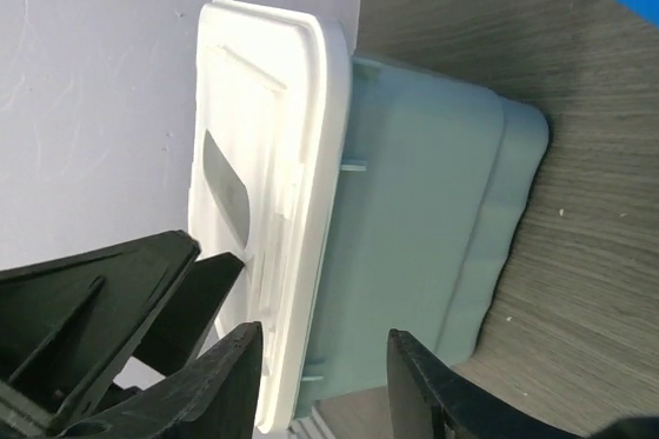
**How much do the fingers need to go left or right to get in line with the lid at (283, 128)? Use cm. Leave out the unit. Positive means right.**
-1.8

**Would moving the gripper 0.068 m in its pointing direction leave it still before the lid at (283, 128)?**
yes

